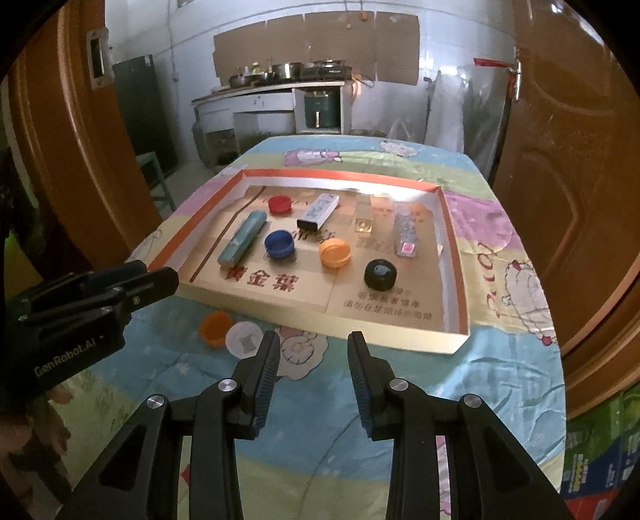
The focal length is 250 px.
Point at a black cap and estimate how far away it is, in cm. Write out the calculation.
Position in the image: (381, 273)
Endpoints: (364, 272), (396, 277)
Size in pixels = √((396 − 364)² + (277 − 272)²) = 32 px
True size ≈ 2.9 cm
Depth = focal length × true size / size in pixels = 250 × 2.9 / 32 = 22.7 cm
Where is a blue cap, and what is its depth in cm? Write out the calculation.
Position in the image: (279, 243)
Endpoints: (266, 248), (293, 239)
Size in pixels = √((293 − 266)² + (248 − 239)²) = 28 px
True size ≈ 2.9 cm
Depth = focal length × true size / size in pixels = 250 × 2.9 / 28 = 25.9 cm
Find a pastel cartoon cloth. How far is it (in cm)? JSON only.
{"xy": [312, 463], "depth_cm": 12.6}
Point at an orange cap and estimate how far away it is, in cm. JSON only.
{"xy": [216, 324], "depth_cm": 19.4}
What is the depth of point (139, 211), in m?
0.290
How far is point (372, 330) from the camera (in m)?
0.167
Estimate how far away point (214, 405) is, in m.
0.065
